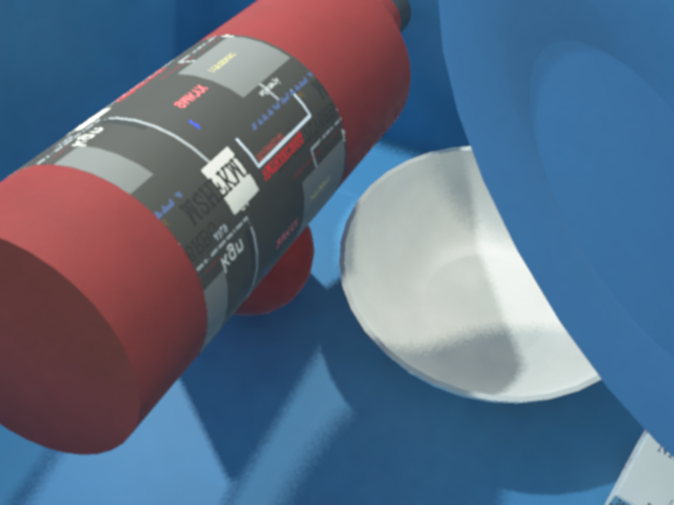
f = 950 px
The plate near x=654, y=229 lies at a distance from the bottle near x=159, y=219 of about 17.4 cm.
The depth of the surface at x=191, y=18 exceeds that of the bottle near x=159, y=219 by 30.6 cm.
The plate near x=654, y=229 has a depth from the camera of 33.8 cm.
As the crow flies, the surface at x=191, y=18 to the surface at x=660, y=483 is 39.3 cm.
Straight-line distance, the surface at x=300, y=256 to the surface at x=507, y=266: 13.8 cm.
